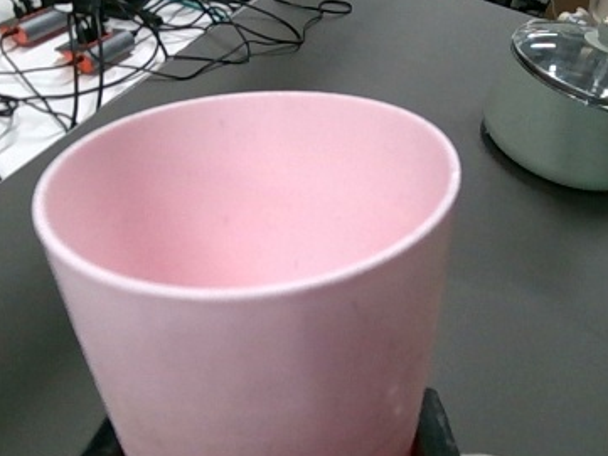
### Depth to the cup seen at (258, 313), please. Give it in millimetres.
79

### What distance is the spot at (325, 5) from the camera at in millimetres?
1148

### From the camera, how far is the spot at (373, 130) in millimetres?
131

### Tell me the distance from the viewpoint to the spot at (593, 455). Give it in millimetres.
569

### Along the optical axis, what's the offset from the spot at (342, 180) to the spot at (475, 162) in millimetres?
727

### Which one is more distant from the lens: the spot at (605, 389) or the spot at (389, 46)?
spot at (389, 46)

